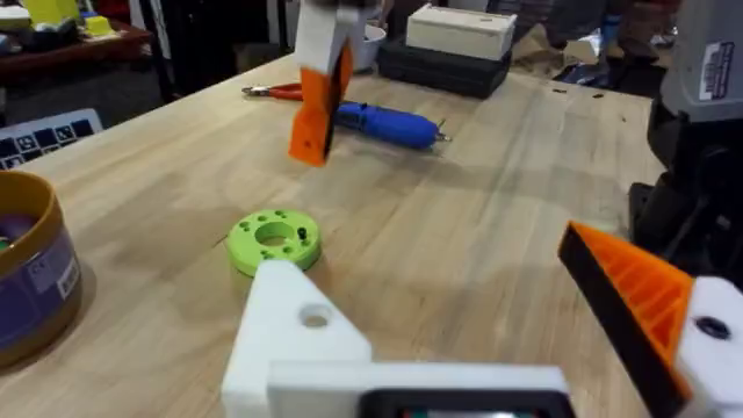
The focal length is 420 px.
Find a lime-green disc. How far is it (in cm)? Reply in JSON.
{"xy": [274, 233], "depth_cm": 42.9}
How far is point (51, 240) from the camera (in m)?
0.299
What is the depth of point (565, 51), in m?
1.331
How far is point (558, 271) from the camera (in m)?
0.415
